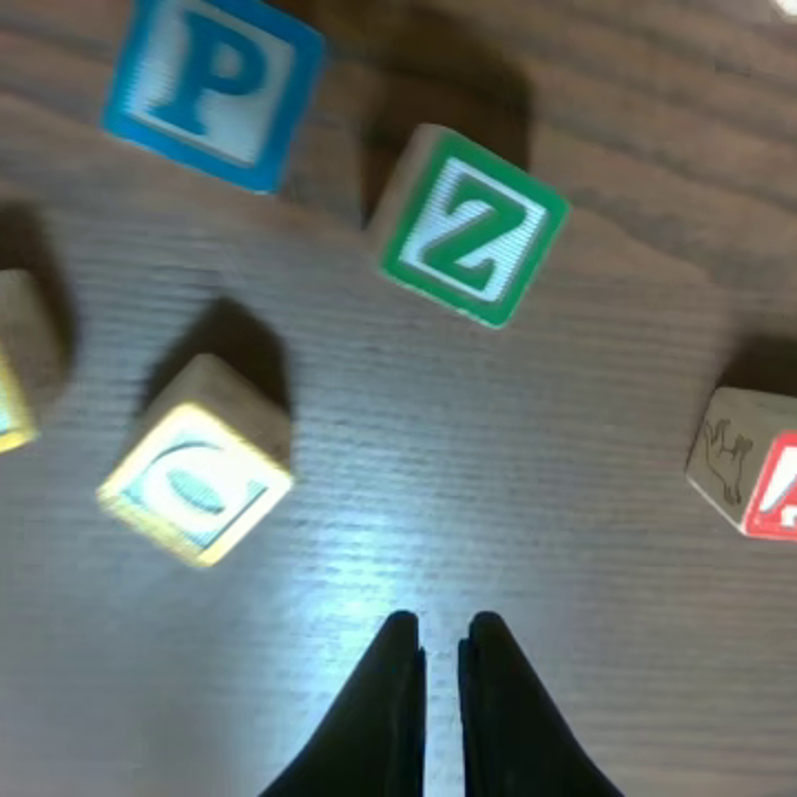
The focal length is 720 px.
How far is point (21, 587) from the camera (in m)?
0.18
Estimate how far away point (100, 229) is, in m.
0.16
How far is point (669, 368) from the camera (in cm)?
19.4
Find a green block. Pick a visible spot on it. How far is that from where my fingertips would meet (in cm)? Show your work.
Where the fingertips would meet: at (429, 653), depth ≈ 9.5 cm
Green block: at (468, 220), depth ≈ 13.9 cm
Ahead = object depth - fingertip depth = 13.9 - 9.5 = 4.4 cm
Right of the fingertips ≈ 0.7 cm
Down from the fingertips ≈ -6.8 cm
Straight-line distance = √(ahead² + right² + down²) = √(4.4² + 0.7² + (-6.8)²) = 8.1 cm
